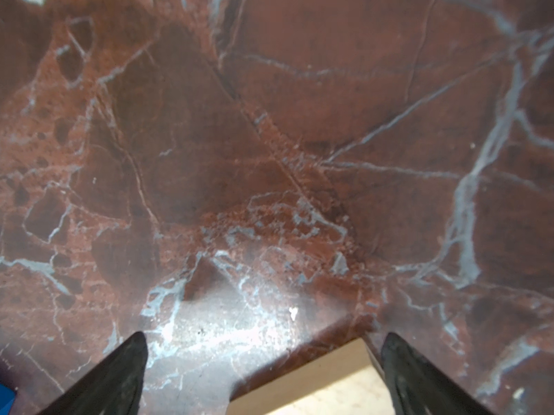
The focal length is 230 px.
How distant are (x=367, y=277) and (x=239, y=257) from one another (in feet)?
0.18

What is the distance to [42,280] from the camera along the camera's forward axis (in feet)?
0.36

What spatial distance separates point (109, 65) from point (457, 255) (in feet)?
0.51

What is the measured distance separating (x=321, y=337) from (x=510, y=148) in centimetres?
10.0

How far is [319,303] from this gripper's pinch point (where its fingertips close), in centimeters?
3.0

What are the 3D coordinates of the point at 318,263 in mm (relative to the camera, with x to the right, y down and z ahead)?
(17, 22, 101)

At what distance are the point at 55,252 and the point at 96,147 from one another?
2.15 inches

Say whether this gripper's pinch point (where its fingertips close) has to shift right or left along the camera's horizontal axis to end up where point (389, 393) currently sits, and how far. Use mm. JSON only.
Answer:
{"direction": "right", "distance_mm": 50}

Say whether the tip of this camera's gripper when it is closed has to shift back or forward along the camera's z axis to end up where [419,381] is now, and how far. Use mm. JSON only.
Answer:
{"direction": "back", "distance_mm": 20}

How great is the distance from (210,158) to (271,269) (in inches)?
2.03

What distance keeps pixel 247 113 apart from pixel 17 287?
5.62 inches

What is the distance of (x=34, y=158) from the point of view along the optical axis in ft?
0.32

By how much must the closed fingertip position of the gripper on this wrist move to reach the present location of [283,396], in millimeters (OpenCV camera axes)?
(10, 28, 10)

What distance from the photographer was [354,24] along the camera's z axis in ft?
0.27

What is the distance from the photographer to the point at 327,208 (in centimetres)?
9.6

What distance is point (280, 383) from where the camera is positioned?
0.11m

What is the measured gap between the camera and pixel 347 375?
0.315ft

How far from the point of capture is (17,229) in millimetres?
105

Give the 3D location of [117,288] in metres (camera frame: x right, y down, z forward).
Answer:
(-0.077, 0.037, 0.108)

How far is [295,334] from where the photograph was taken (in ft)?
0.36

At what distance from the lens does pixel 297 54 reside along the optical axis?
3.38 inches

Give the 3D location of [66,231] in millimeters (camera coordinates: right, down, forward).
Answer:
(-98, 11, 104)
